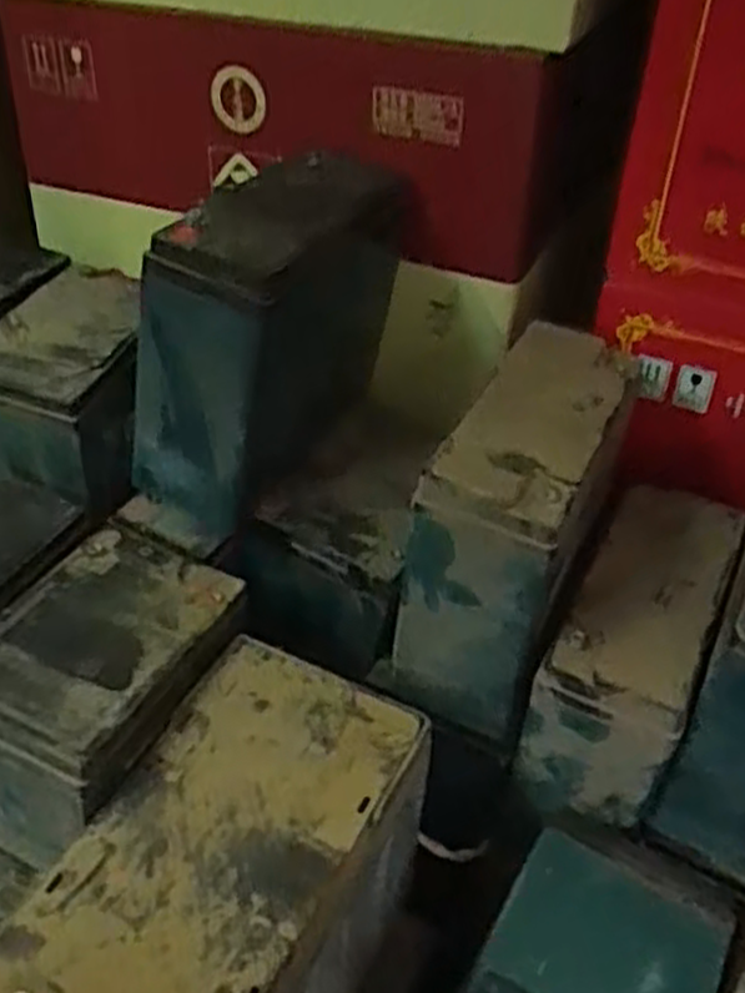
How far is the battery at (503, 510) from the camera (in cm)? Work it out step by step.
Opposite edges: (571, 329), (427, 713)
Actual size ≈ 23.7 cm
Apparent size = sqrt((571 - 427)^2 + (713 - 329)^2) = 410 px
Focal length ≈ 980 px
Distance = focal length * actual size / apparent size = 980 * 23.7 / 410 = 56.6 cm
